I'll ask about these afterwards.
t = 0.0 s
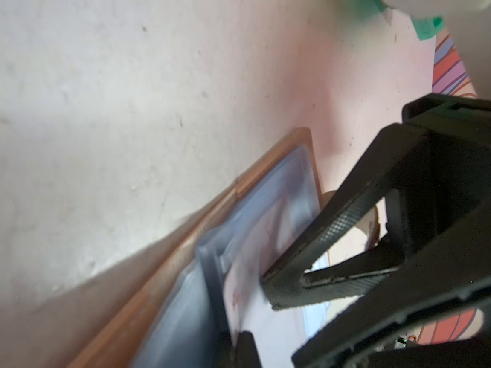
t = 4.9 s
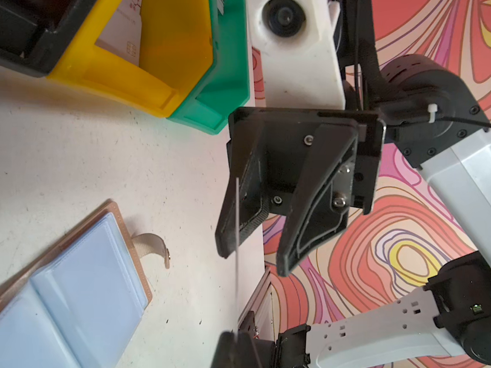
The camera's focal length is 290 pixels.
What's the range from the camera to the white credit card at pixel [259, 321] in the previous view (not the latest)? ~11.7cm
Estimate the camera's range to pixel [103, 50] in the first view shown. ~5.7cm
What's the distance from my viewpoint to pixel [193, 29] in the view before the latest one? ~7.4cm
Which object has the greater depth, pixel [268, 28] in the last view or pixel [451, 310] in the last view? pixel [451, 310] in the last view
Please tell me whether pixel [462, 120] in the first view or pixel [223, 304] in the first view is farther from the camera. pixel [462, 120] in the first view
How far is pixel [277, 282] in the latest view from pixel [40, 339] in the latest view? ~68.5cm
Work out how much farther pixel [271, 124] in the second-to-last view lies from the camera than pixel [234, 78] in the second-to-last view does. ~2.4cm
